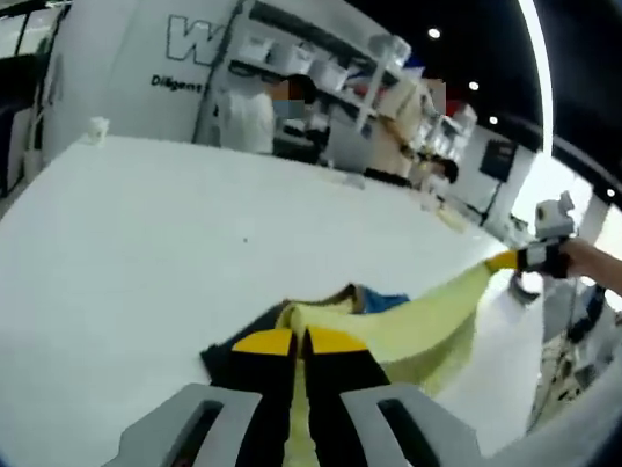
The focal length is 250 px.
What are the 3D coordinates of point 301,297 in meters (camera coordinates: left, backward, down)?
(0.010, -0.283, 0.074)

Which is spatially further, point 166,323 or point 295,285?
point 295,285

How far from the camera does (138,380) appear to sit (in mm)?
143

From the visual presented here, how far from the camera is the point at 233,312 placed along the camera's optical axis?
9.33 inches

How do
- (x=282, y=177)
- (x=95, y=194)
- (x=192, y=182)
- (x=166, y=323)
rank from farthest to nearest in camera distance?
(x=282, y=177), (x=192, y=182), (x=95, y=194), (x=166, y=323)

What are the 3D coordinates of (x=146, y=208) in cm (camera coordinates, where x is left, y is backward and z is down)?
(24.4, -30.8, -3.5)

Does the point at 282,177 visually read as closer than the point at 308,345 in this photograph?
No

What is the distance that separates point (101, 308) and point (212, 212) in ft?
0.72

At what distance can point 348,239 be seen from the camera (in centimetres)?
40.8

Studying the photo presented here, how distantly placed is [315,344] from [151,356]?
0.17 meters

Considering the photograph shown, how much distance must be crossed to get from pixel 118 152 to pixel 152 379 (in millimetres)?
491

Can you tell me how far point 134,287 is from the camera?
0.689 feet

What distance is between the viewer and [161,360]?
0.551ft

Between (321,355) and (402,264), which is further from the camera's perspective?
(402,264)

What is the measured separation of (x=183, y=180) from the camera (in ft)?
1.30

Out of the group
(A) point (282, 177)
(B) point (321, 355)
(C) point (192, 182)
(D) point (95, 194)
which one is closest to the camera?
(B) point (321, 355)

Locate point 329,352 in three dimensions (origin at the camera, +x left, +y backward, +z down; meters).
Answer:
(-0.008, -0.087, 0.046)

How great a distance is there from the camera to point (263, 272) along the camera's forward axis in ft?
0.96

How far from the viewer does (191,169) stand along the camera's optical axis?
43.4 centimetres

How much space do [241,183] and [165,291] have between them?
0.27 metres

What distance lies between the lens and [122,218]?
0.27m

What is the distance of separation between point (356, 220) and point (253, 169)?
24.2 centimetres

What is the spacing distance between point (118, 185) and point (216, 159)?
22.8 centimetres
